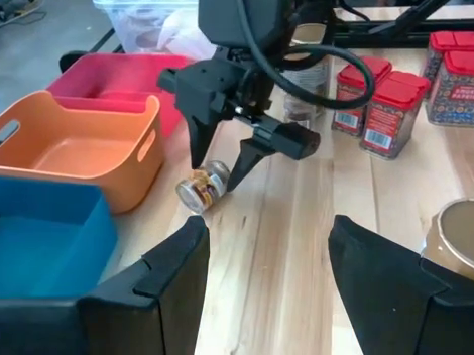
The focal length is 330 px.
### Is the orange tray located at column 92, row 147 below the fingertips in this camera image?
no

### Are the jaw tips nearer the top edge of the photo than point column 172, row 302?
yes

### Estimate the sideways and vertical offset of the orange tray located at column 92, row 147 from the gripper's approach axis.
left by 21.9 cm / down by 6.4 cm

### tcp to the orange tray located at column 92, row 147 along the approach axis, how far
35.4 cm

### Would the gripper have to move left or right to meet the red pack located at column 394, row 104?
right

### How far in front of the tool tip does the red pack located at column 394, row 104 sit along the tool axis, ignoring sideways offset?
26.0 cm

